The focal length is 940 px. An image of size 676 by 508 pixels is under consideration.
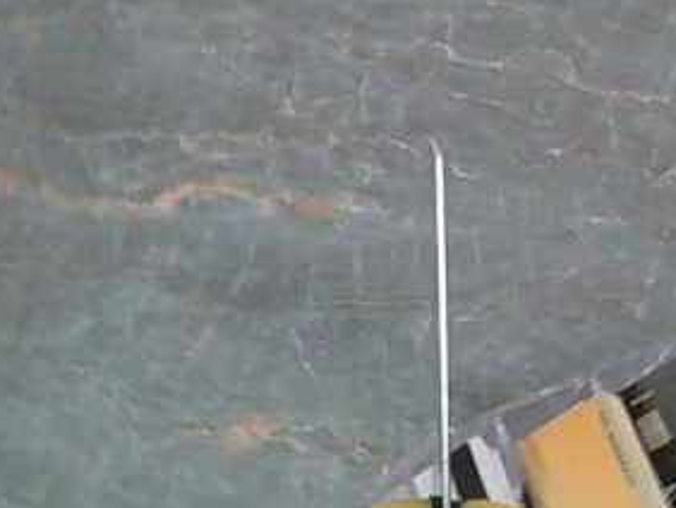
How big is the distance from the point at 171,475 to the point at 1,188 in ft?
0.515

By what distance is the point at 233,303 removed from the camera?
1.275ft

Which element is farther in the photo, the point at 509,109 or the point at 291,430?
the point at 509,109

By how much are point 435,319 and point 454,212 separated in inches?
1.99

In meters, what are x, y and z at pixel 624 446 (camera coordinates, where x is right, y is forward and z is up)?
(0.087, 0.279, -0.059)

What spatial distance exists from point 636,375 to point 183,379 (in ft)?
0.574

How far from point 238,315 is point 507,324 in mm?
107

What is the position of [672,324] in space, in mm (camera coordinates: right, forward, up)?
(132, 359, -28)

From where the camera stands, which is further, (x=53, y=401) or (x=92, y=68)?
(x=92, y=68)

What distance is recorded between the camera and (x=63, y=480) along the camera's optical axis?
363 millimetres

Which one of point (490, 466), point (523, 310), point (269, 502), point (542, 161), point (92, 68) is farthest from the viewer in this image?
point (92, 68)

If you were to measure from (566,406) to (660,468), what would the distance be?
34mm

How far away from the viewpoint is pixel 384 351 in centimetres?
37.0

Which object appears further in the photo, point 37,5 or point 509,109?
point 37,5

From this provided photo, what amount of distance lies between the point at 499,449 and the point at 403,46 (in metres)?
0.218

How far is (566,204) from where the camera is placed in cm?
39.1

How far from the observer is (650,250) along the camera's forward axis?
1.233ft

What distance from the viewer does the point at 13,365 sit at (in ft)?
1.271

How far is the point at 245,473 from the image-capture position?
35.5cm

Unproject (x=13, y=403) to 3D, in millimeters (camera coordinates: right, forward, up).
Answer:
(-123, 380, -57)

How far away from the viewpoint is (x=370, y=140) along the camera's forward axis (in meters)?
0.418

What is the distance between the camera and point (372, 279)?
38.6 centimetres

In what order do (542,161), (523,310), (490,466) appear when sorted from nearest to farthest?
(490,466)
(523,310)
(542,161)
